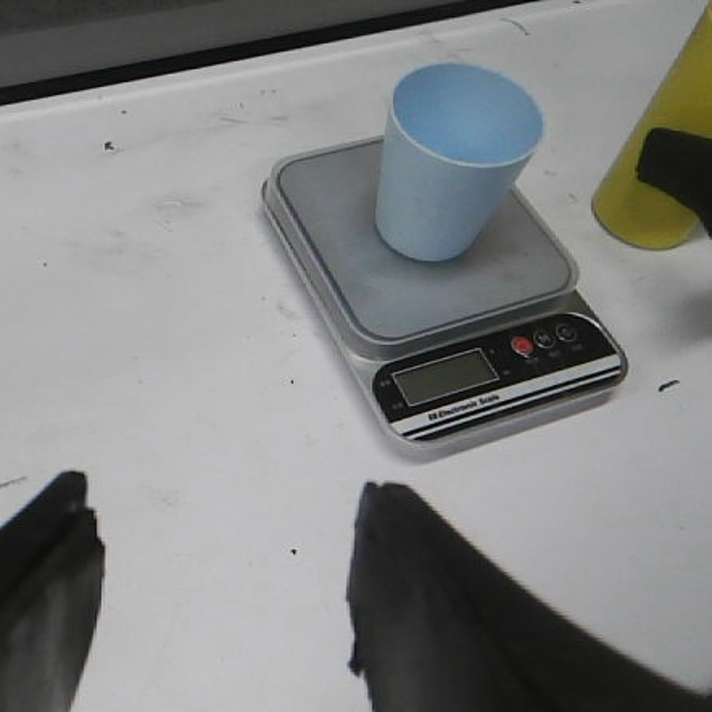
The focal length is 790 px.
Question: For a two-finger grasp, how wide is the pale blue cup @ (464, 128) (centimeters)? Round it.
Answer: 7 cm

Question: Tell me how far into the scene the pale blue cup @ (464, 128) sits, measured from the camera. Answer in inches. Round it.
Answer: 17 in

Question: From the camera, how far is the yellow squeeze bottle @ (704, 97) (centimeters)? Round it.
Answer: 43 cm

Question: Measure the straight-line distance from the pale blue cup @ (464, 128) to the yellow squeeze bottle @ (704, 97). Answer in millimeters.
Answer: 131 mm

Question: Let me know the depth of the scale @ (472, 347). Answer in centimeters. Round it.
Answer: 43 cm

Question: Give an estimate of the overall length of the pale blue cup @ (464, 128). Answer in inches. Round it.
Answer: 4 in

